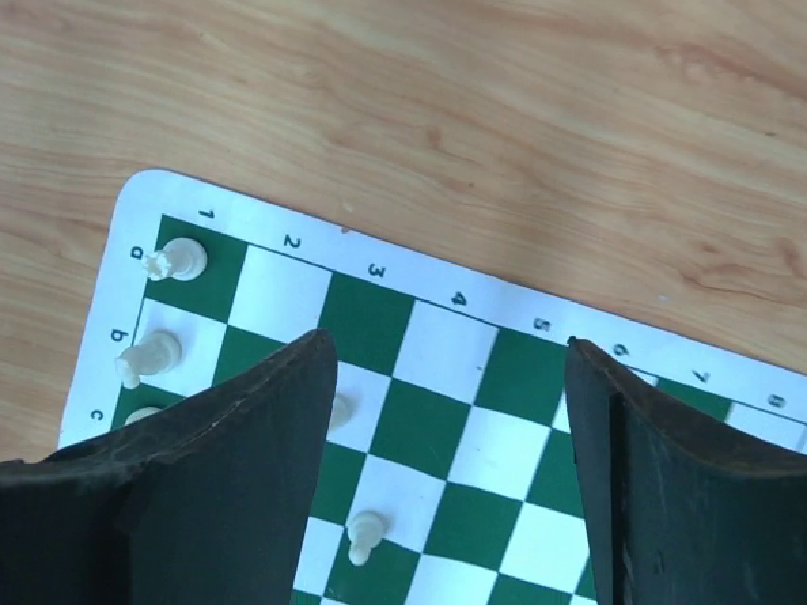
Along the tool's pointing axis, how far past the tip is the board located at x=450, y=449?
25 mm or so.
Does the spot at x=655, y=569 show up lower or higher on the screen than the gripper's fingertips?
The spot at x=655, y=569 is lower in the 2D image.
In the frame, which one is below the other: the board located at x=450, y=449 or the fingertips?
In the frame, the board located at x=450, y=449 is below the fingertips.
